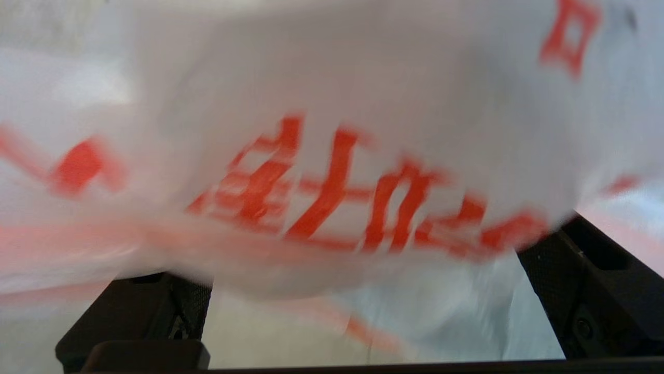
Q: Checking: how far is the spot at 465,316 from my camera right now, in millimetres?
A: 489mm
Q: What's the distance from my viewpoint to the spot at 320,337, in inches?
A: 18.6in
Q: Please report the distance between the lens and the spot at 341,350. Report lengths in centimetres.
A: 48.3cm
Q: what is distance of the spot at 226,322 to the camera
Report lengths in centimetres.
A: 45.4cm
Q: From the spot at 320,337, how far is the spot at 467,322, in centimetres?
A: 21.6cm
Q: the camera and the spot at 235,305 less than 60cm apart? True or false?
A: True
